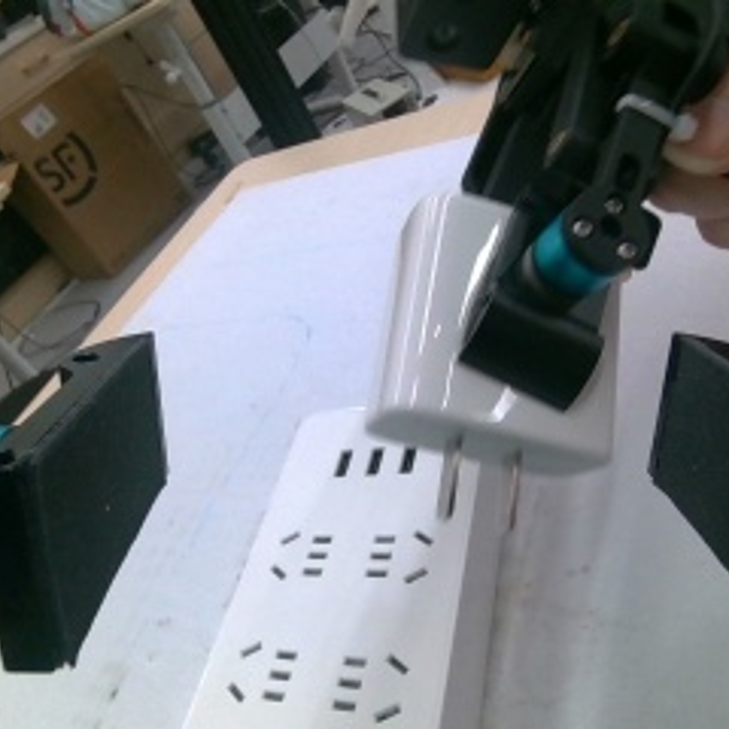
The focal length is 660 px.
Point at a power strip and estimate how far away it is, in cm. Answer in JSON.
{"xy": [350, 645], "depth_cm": 20.5}
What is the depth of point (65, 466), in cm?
7.4
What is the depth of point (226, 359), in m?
0.419
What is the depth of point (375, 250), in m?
0.435
